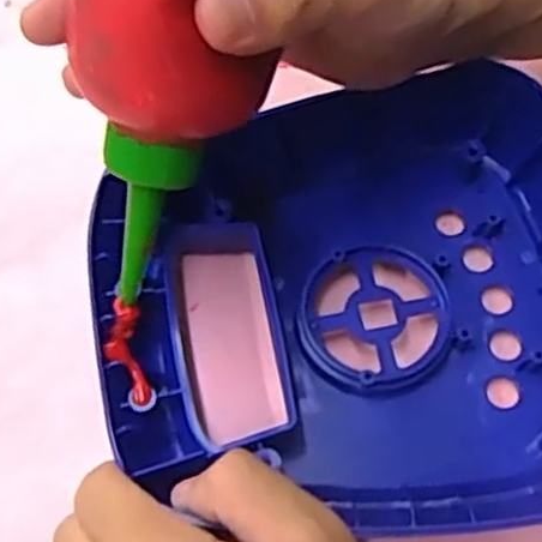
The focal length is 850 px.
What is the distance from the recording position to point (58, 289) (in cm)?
32.3

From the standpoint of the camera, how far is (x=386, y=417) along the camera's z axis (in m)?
0.299

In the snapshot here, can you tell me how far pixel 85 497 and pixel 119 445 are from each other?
2.5 centimetres

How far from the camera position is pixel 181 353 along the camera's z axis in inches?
11.52

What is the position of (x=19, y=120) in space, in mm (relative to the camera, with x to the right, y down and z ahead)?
(-104, -62, 359)

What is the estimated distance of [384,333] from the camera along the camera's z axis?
0.301 metres

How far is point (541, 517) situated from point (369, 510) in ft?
0.191

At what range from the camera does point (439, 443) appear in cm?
29.3

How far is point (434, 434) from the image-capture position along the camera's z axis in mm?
295

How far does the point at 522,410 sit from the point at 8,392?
184 millimetres

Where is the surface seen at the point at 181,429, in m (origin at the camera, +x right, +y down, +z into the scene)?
(-0.029, 0.052, 0.274)

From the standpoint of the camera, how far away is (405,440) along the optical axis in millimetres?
295

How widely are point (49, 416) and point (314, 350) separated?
0.098 metres

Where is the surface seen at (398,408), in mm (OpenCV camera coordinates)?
(46, 50, 301)

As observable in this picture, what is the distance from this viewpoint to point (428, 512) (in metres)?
0.281

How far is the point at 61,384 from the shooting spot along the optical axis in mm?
308

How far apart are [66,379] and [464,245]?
0.158 m

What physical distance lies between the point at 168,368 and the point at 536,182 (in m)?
0.160
